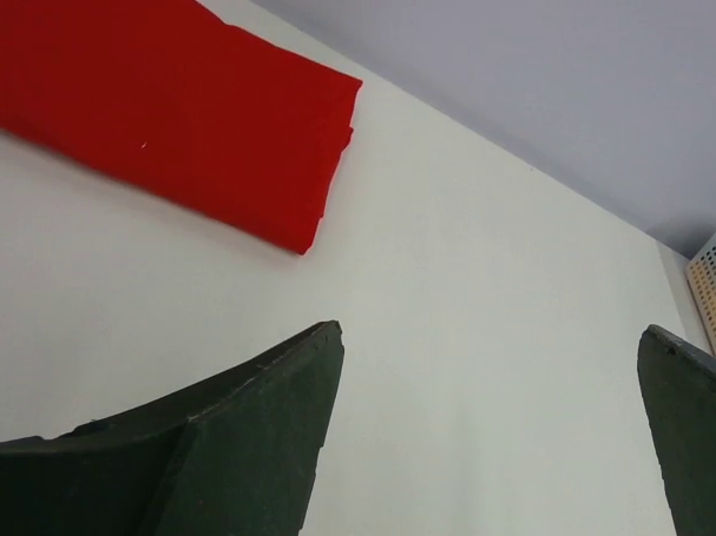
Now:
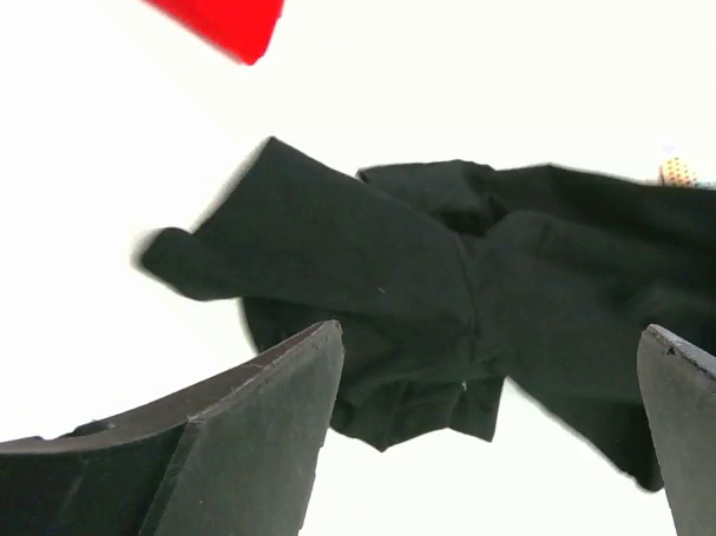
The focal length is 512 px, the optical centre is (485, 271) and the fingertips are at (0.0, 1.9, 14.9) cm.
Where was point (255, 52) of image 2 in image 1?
[302, 244]
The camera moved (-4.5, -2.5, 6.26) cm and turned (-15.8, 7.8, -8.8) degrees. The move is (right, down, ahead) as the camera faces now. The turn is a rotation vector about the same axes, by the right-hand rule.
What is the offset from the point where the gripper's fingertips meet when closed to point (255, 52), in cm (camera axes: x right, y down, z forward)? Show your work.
Match in image 1: (302, 244)
Lens distortion: small, but the parallax is too slight for a reliable depth
Estimated depth ≈ 30.5 cm
Right of the camera ≈ -13.9 cm
Down from the camera ≈ -13.2 cm
Offset = (right, down, depth) - fingertips = (-13.9, -13.2, 30.5) - (0.0, 1.9, 14.9) = (-13.9, -15.1, 15.6) cm
Would closing now pinch that exact spot? no
